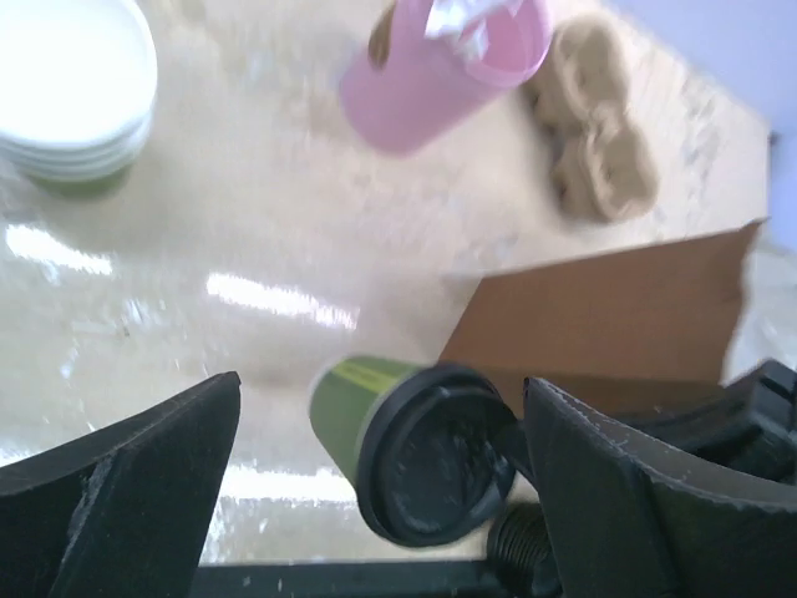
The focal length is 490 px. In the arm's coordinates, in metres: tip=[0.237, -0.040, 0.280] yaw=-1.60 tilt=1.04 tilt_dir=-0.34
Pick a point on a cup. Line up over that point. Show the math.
Cup: at (411, 430)
Going straight down, the gripper lands at: (234, 368)
Offset right in the image ≈ 0.045 m
Offset up in the image ≈ -0.025 m
Image right, in the arm's axes = (cos(yaw), sin(yaw)) = (cos(-1.60), sin(-1.60)) = (-0.029, -1.000)
Image up, in the arm's axes = (-sin(yaw), cos(yaw)) = (1.000, -0.029)
Move = offset right · image right + offset up · image up = 0.045 · (-0.029, -1.000) + (-0.025) · (1.000, -0.029) = (-0.026, -0.044) m
Target = tip + move = (0.237, -0.040) + (-0.026, -0.044) = (0.211, -0.084) m
Distance to move = √((-0.026)² + (-0.044)²) = 0.051 m
Lined up to begin with (within 0.02 m)? 0.051 ≥ 0.02, so no
